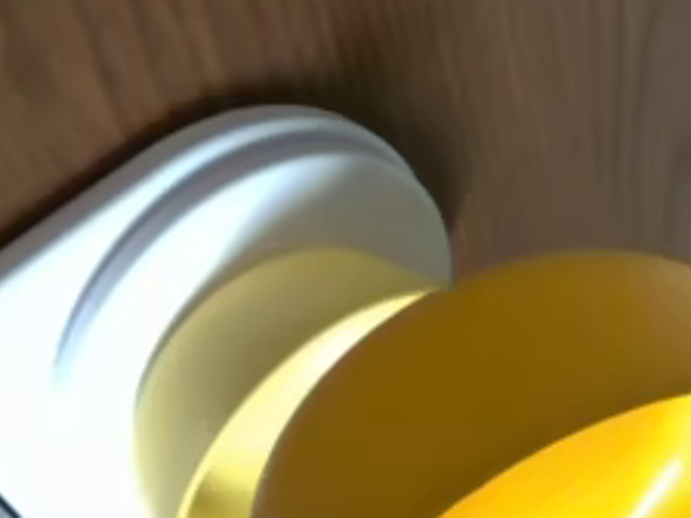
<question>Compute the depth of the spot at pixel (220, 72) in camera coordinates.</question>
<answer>11.3 inches.</answer>
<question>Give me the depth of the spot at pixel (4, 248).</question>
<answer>10.5 inches.</answer>
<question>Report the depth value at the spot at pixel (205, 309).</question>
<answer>10.4 inches.</answer>
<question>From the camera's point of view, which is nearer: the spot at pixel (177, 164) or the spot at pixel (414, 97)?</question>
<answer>The spot at pixel (177, 164).</answer>
